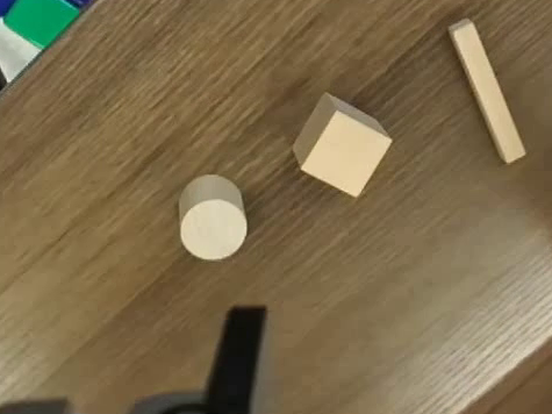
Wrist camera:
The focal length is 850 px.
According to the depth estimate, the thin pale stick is thirty-nine centimetres from the camera.
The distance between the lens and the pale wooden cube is thirty-seven centimetres.
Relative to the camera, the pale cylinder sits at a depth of thirty-seven centimetres.
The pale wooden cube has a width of four centimetres.
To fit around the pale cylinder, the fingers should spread three centimetres.
